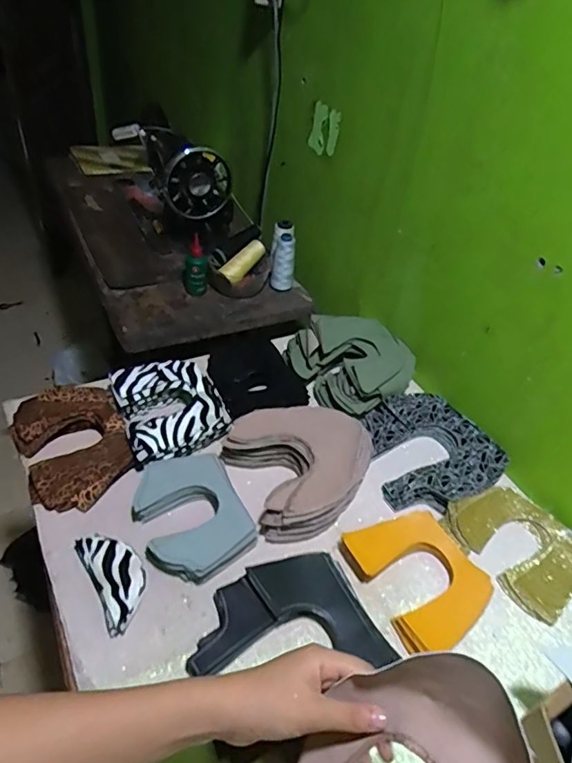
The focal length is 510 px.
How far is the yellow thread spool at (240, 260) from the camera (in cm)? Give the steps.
Edge pixels: (225, 278), (264, 245)
Actual span ≈ 10.1 cm
Span in the image = √((264 - 225)² + (278 - 245)²) = 51 px
Depth = focal length × actual span / span in the image = 510 × 10.1 / 51 = 101.0 cm
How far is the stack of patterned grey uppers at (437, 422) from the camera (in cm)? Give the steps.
Edge pixels: (373, 458), (508, 458)
Actual span ≈ 19.6 cm
Span in the image = 508 - 373 = 135 px
Depth = focal length × actual span / span in the image = 510 × 19.6 / 135 = 74.0 cm
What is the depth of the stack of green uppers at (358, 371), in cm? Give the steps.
Edge pixels: (284, 356), (414, 356)
Actual span ≈ 21.2 cm
Span in the image = 414 - 284 = 130 px
Depth = focal length × actual span / span in the image = 510 × 21.2 / 130 = 83.2 cm
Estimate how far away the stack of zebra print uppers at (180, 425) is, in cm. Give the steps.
Edge pixels: (125, 431), (221, 397)
Actual span ≈ 14.7 cm
Span in the image = √((221 - 125)² + (431 - 397)²) = 102 px
Depth = focal length × actual span / span in the image = 510 × 14.7 / 102 = 73.5 cm
